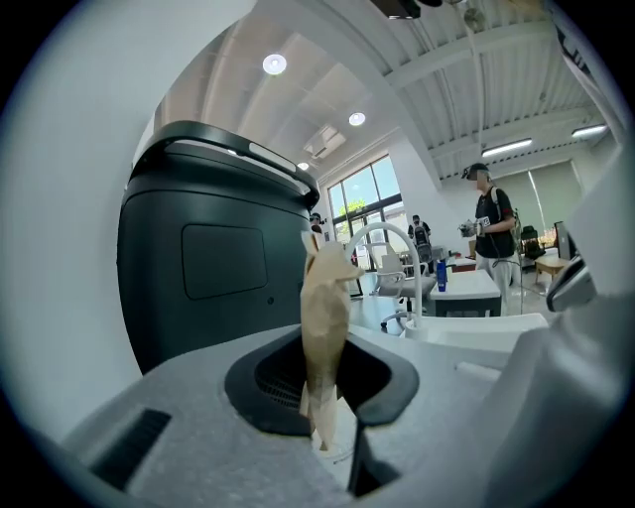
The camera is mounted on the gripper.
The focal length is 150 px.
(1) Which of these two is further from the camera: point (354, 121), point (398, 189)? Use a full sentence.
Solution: Comparing how far point (354, 121) and point (398, 189) are from the camera, the farther is point (398, 189).
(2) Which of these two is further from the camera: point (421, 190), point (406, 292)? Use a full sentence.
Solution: Comparing how far point (421, 190) and point (406, 292) are from the camera, the farther is point (421, 190).
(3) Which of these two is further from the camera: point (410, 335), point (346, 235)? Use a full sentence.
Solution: Comparing how far point (410, 335) and point (346, 235) are from the camera, the farther is point (346, 235).
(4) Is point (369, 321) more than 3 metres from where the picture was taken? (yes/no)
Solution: no
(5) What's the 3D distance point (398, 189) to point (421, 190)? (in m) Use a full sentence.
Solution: The segment joining point (398, 189) and point (421, 190) has a length of 0.85 metres.
